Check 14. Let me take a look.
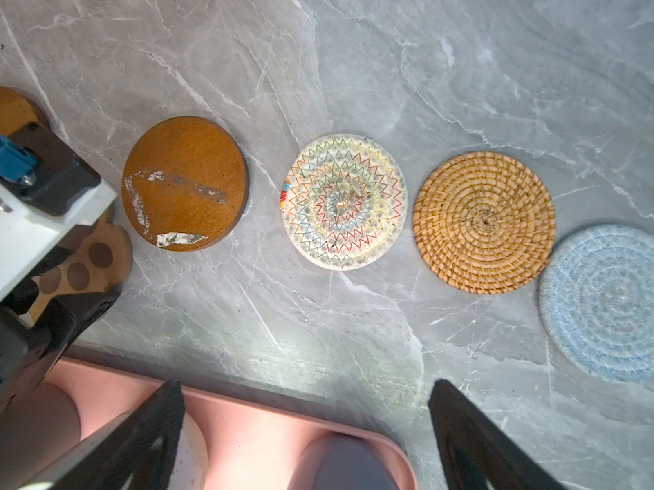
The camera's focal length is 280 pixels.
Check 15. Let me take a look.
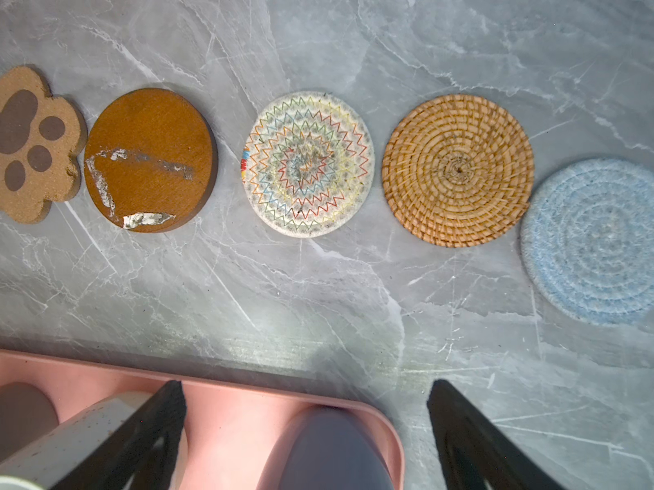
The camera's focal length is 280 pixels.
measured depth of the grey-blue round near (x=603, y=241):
203 mm
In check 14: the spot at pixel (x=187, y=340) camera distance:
229 mm
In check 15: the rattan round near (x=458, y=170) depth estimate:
209 mm
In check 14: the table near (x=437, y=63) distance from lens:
237 mm
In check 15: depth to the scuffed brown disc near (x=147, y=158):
209 mm
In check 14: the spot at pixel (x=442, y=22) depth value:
239 mm
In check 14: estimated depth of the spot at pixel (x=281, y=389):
227 mm
